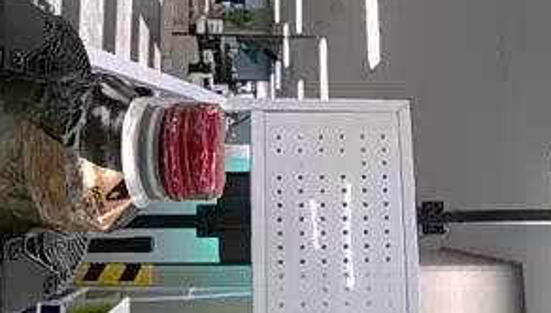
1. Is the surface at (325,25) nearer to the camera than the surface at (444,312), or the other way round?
surface at (444,312)
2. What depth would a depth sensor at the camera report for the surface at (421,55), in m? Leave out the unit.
3.31
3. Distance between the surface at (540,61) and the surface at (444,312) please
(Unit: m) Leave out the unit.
1.34
